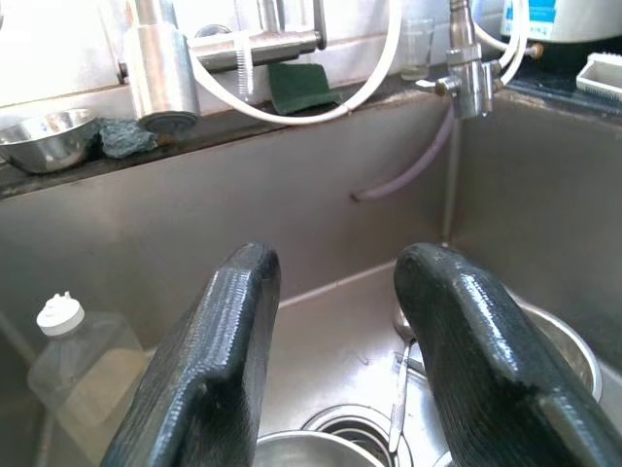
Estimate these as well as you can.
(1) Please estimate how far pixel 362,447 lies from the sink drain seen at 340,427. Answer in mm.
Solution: Approx. 27 mm
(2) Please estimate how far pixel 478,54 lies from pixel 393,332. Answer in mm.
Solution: Approx. 285 mm
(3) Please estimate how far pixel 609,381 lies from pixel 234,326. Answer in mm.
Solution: Approx. 423 mm
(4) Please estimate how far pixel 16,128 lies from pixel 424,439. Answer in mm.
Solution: Approx. 441 mm
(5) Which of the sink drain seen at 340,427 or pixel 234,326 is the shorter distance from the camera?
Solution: Pixel 234,326
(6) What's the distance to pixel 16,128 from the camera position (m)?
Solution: Approx. 0.330 m
